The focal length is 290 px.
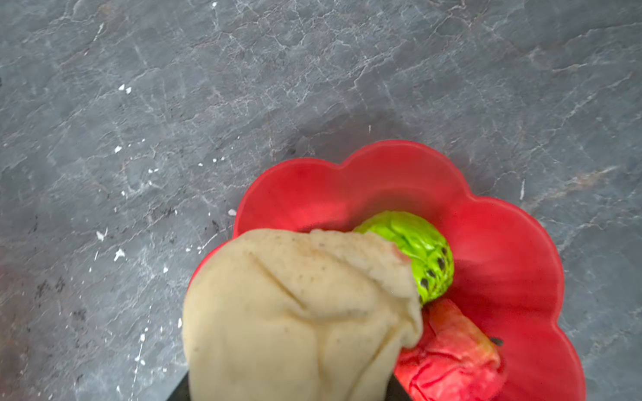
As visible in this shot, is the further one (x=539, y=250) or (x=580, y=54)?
(x=580, y=54)

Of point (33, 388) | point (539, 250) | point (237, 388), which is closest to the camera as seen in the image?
point (237, 388)

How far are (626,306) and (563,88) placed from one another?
16.4 centimetres

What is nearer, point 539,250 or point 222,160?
point 539,250

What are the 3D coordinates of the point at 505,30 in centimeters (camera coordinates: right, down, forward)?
(14.9, -13.0, 25.9)

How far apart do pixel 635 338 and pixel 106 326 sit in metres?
0.430

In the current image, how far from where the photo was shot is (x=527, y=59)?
25.7 centimetres

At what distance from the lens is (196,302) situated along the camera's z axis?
75 millimetres

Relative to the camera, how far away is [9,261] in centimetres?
24.7

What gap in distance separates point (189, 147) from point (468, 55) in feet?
0.818

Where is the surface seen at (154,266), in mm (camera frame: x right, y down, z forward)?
(-150, 56, 246)

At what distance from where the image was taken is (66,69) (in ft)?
0.852

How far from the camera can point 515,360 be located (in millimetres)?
208

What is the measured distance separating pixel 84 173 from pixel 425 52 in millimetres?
321

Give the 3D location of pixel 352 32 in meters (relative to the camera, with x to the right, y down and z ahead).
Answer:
(0.025, -0.136, 0.260)

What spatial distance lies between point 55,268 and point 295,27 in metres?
0.303

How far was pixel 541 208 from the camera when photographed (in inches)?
9.78

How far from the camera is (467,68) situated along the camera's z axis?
0.257 metres

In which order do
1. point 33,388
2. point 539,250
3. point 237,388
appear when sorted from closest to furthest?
point 237,388
point 539,250
point 33,388

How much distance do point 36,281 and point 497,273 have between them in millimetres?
393

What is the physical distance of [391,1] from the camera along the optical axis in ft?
0.858

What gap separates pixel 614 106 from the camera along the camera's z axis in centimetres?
25.4

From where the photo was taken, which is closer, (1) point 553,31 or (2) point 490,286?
(2) point 490,286
